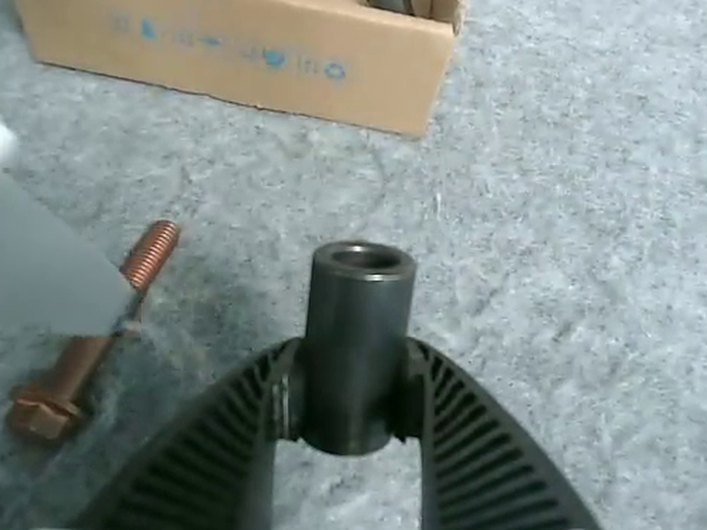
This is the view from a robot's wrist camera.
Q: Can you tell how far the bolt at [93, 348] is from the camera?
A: About 180 millimetres from the camera.
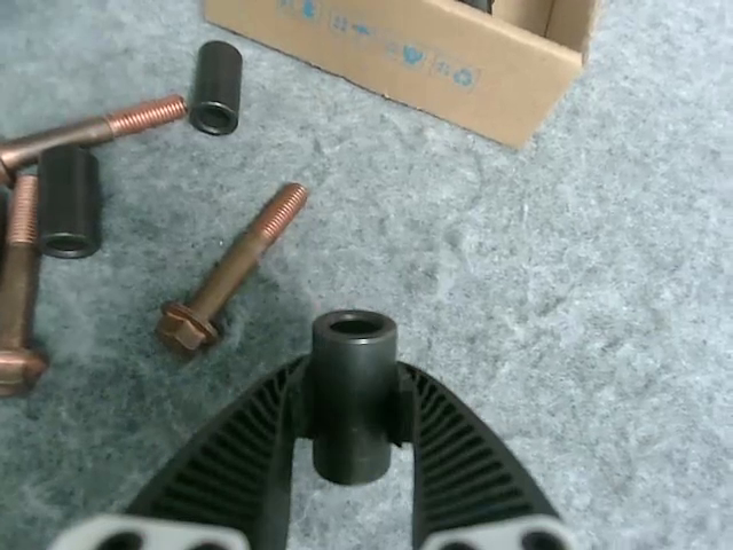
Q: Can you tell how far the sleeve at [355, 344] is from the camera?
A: About 113 millimetres from the camera.
